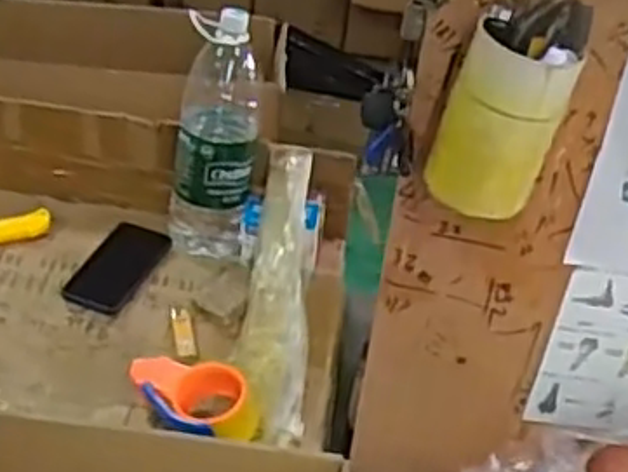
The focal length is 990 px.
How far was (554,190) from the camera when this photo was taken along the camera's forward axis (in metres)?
0.843

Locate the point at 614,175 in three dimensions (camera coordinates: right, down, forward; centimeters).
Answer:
(25.1, -5.1, 82.9)

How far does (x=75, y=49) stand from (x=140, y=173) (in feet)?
2.487

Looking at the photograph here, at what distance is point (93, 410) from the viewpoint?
3.525 feet

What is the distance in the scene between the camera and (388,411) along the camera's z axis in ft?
3.319

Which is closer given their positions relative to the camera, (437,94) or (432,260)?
(437,94)

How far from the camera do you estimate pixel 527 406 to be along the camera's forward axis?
0.985 m

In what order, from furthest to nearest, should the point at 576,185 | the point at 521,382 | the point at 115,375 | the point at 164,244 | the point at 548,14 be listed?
the point at 164,244
the point at 115,375
the point at 521,382
the point at 576,185
the point at 548,14

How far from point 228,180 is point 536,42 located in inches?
22.34

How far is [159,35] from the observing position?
2.110 meters

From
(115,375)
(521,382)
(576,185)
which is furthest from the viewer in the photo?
(115,375)

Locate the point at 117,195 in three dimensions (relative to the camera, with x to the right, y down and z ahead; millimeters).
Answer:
(-276, -56, 1378)

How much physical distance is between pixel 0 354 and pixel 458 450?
20.47 inches

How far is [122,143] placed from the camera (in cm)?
131.8

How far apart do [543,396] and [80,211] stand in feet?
2.132

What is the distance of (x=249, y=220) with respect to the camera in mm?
1256

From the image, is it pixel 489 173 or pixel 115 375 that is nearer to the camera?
pixel 489 173

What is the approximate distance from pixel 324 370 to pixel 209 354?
142mm

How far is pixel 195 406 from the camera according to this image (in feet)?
3.430

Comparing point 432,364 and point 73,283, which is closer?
point 432,364

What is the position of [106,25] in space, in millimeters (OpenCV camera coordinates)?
(-433, -440, 2055)

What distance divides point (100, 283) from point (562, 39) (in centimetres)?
68.2

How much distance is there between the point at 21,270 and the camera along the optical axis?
121.0cm
